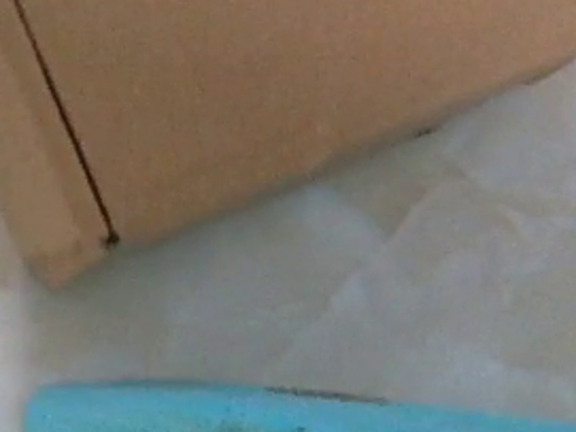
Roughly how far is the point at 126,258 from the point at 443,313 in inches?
3.40

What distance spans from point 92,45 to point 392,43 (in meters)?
0.057

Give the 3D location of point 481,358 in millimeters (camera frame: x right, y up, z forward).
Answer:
(51, -38, 224)

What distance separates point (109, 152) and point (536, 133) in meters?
0.151

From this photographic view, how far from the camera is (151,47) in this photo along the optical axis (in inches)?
5.25

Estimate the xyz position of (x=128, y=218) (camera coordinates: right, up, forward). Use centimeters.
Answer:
(-2.5, 0.0, 12.9)

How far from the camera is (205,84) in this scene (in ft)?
0.451

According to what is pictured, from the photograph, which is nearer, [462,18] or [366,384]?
[462,18]

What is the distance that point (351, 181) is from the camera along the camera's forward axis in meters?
0.210

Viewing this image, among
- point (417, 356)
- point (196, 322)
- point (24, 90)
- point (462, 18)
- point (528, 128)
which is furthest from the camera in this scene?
point (528, 128)

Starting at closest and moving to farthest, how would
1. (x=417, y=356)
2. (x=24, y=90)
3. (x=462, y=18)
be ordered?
1. (x=24, y=90)
2. (x=462, y=18)
3. (x=417, y=356)

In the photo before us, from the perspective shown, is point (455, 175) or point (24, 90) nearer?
point (24, 90)

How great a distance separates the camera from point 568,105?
0.818 feet

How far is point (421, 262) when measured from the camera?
0.218m

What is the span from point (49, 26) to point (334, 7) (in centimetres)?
5.2

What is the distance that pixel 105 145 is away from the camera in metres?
0.128

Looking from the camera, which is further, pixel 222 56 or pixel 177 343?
pixel 177 343

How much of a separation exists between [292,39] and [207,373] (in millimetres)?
79

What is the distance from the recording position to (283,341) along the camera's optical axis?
0.196m

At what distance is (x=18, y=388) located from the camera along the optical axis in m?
0.166

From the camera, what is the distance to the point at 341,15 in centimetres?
15.2

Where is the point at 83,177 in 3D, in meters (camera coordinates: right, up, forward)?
(-0.031, 0.006, 0.126)

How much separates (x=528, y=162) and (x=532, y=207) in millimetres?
13
